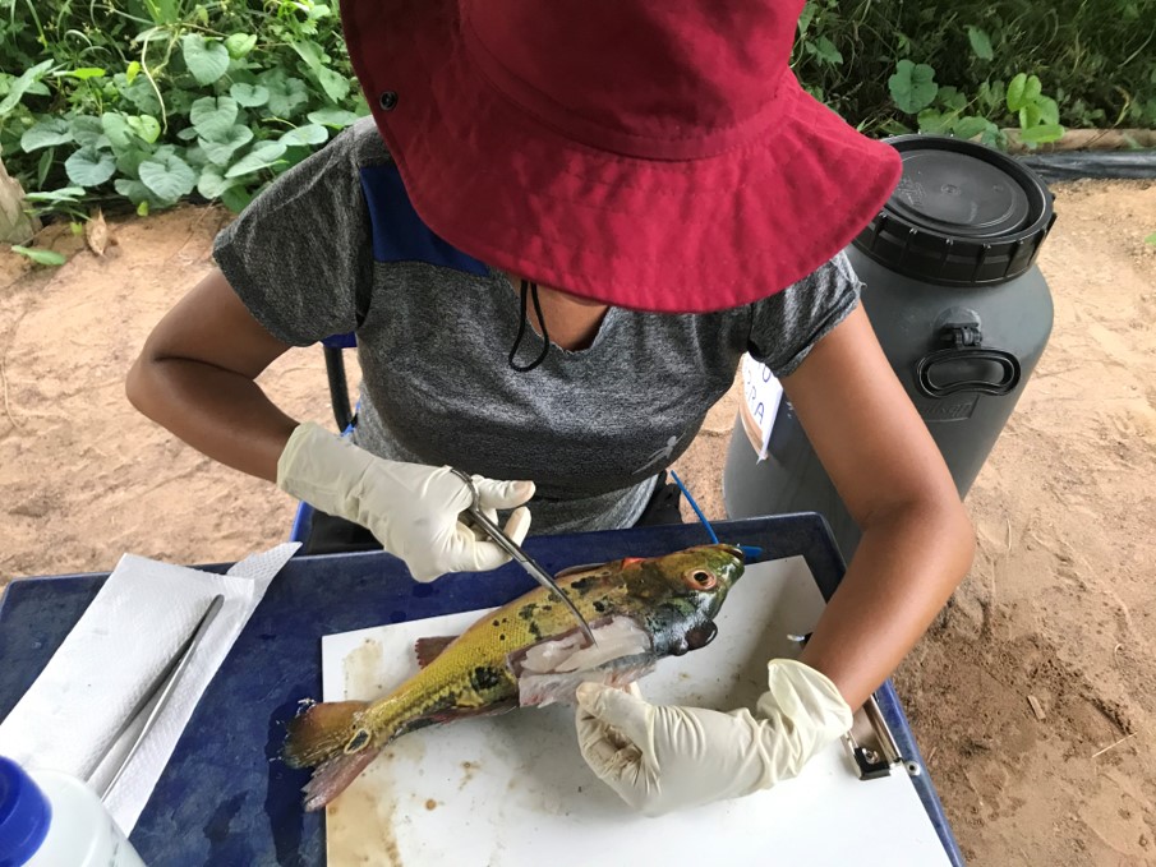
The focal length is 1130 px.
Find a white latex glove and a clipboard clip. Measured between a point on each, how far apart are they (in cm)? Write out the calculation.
White latex glove: pixel (707, 741), depth ≈ 72.7 cm
Clipboard clip: pixel (870, 738), depth ≈ 76.6 cm
Gap in the image plane ≈ 11.6 cm
Depth gap = 76.6 − 72.7 = 3.9 cm
Total distance = √(gap in the image plane² + depth gap²) = √(11.6² + 3.9²) = 12.2 cm
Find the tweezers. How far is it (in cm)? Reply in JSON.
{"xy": [164, 686], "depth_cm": 75.0}
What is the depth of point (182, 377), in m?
0.851
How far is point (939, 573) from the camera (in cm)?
82.5
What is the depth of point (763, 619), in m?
0.821
